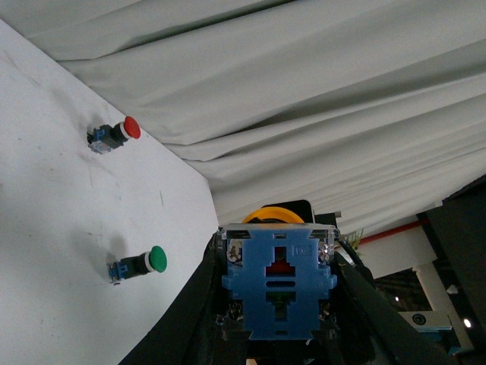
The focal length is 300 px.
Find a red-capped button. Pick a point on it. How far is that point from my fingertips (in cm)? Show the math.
Where the fingertips would meet: at (269, 250), depth ≈ 10.2 cm
Red-capped button: at (132, 128), depth ≈ 47.0 cm
Forward = object depth − fingertip depth = 47.0 − 10.2 = 36.8 cm
Right of the fingertips ≈ -18.1 cm
Down from the fingertips ≈ -11.1 cm
Total distance = √(forward² + right² + down²) = √(36.8² + (-18.1)² + (-11.1)²) = 42.5 cm
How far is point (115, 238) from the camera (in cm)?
45.7
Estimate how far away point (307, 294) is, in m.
0.080
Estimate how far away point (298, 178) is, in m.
1.036
